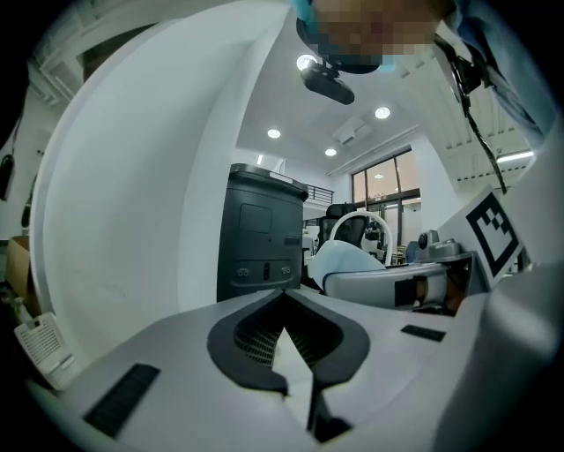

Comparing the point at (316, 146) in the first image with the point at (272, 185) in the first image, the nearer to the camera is the point at (272, 185) in the first image.
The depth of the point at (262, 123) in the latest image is 3.94 m.
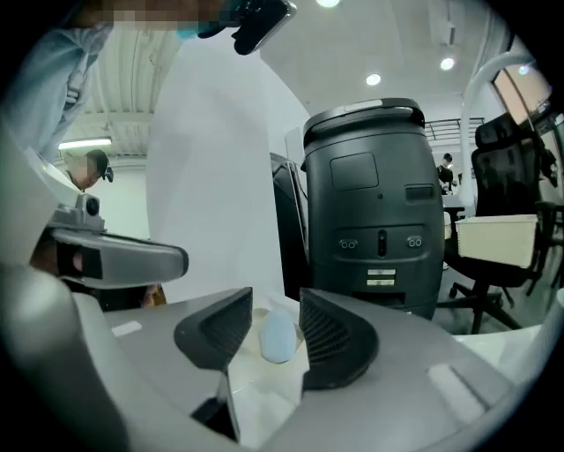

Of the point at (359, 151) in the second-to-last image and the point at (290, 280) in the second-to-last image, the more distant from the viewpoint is the point at (359, 151) in the second-to-last image.
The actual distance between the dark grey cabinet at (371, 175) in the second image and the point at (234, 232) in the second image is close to 0.43 m.
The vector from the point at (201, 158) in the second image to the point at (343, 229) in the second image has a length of 0.44 m.
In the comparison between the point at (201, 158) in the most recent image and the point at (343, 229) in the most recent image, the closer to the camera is the point at (201, 158) in the most recent image.
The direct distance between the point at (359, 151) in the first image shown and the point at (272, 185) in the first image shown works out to 5.55 m.
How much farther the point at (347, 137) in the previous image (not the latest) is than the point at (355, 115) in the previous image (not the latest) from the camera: 0.61 m.
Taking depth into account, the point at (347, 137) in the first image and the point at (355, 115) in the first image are 0.76 m apart.
